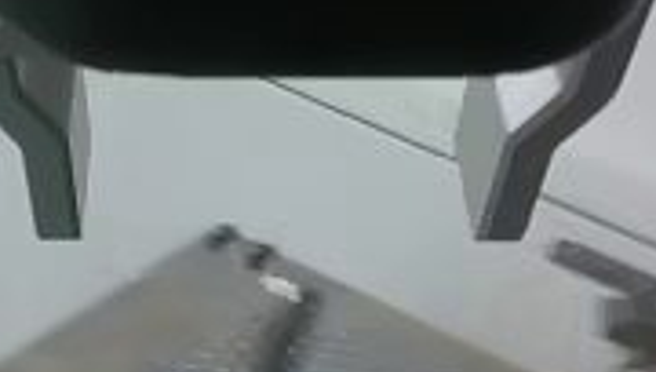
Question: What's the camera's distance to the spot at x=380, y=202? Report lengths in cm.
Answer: 120.1 centimetres.

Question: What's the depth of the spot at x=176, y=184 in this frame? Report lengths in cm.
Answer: 125.1 centimetres.

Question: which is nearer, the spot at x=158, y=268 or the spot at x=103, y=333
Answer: The spot at x=103, y=333.

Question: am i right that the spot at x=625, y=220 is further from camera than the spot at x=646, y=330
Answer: Yes.

